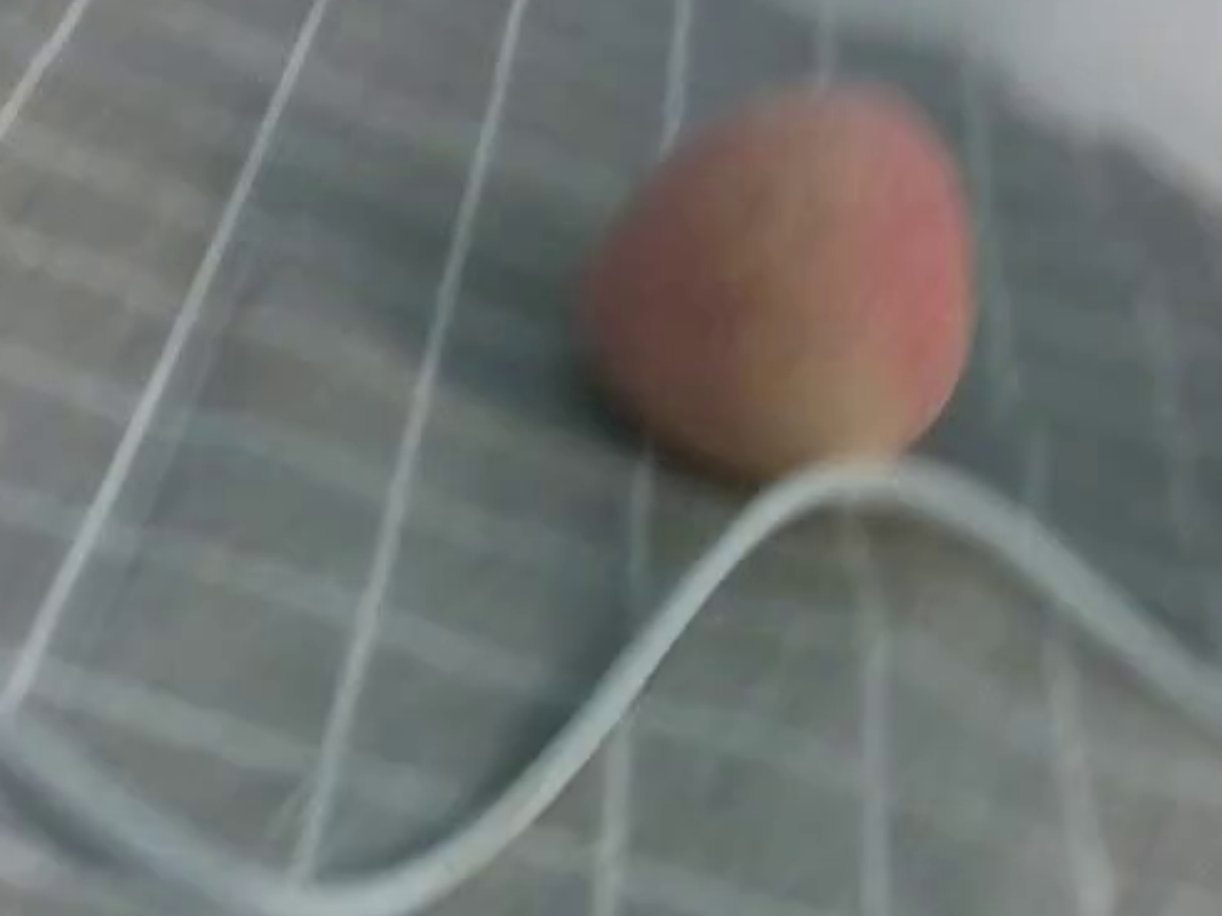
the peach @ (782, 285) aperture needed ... 8.1 cm
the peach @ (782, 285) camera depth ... 43.3 cm
